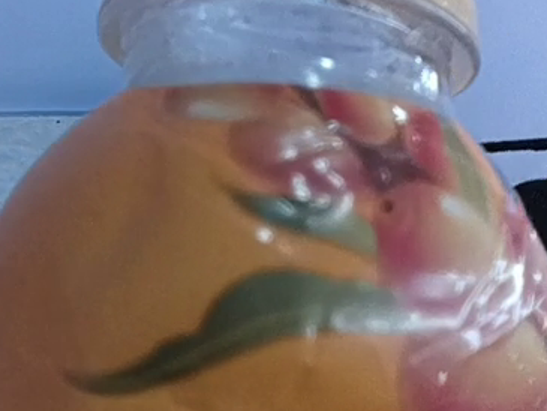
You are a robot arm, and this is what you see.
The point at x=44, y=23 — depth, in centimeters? ~64cm
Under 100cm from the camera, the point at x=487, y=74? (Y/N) Y
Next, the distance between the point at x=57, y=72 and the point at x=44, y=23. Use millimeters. ~88mm
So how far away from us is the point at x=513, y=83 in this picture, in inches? ~33in
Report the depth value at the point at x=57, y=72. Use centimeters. ~71cm
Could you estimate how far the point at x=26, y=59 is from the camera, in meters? ~0.65m
